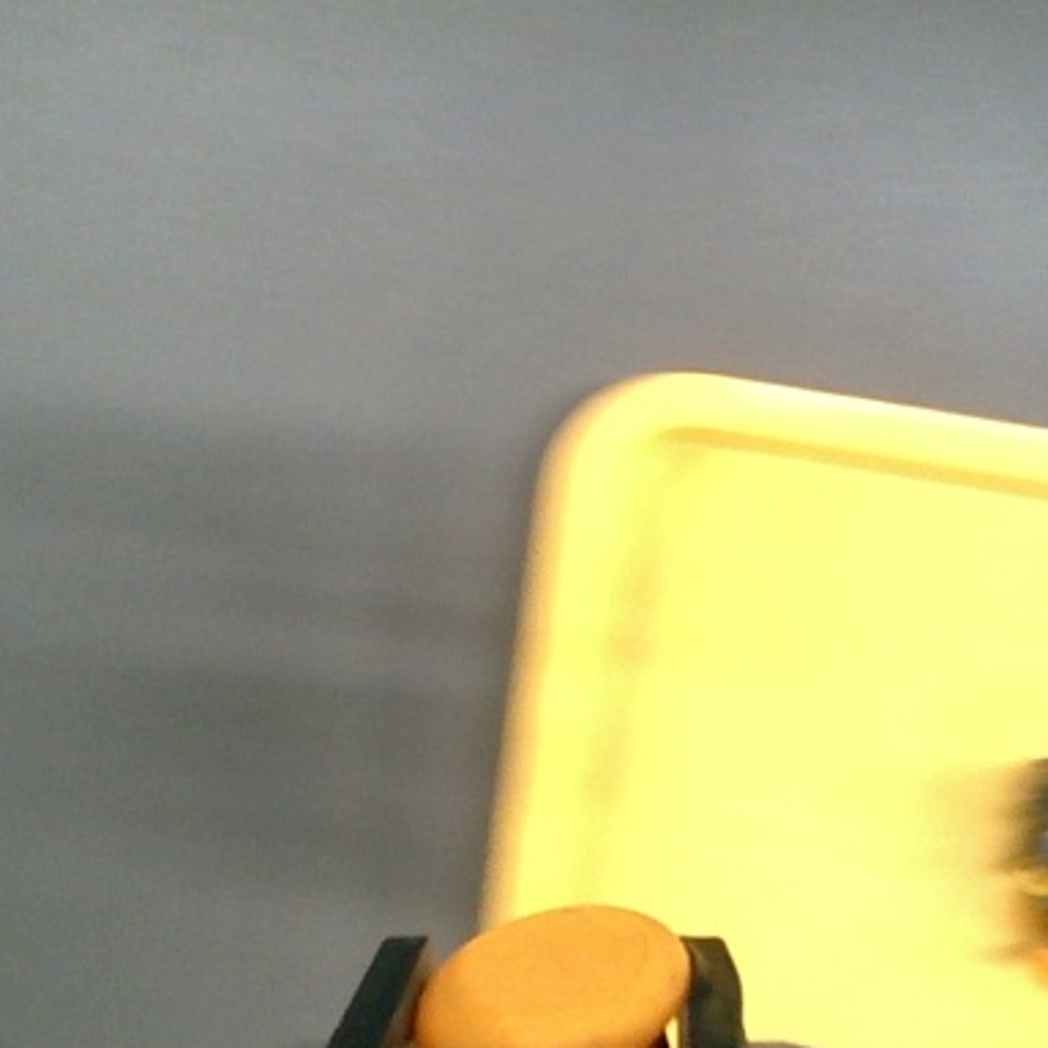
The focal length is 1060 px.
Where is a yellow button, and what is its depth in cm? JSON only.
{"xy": [558, 997], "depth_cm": 14.2}
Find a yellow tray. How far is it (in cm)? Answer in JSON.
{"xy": [820, 615], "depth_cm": 33.7}
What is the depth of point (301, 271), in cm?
31.1
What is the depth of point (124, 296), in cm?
31.5
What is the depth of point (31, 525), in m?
0.34
